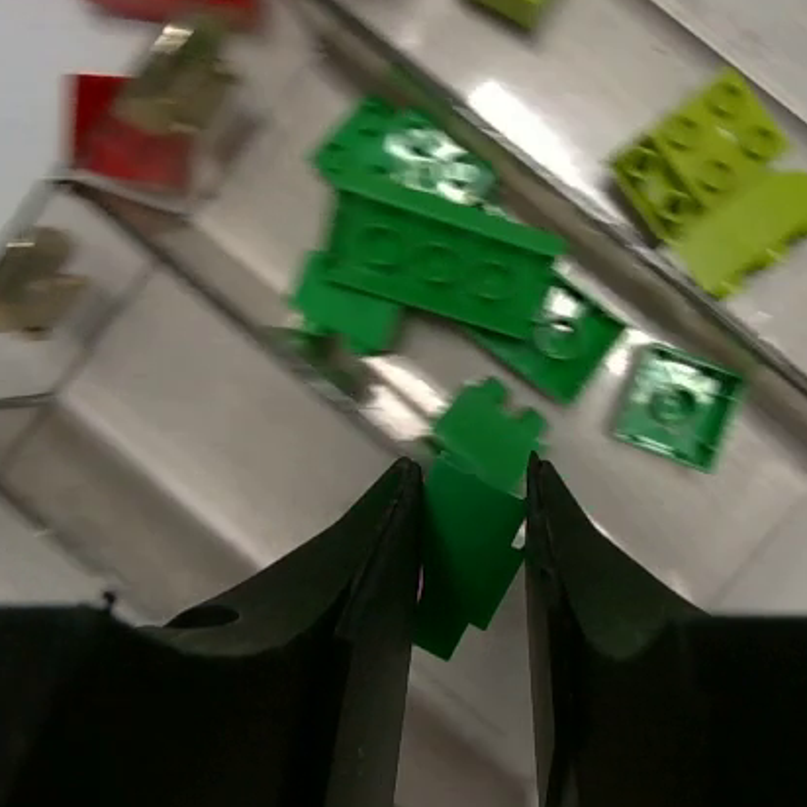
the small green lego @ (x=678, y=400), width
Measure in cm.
3.3
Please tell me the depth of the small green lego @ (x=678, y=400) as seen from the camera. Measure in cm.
24.2
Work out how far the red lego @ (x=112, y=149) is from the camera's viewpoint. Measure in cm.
21.1
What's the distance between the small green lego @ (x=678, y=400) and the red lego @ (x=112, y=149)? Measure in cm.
18.1
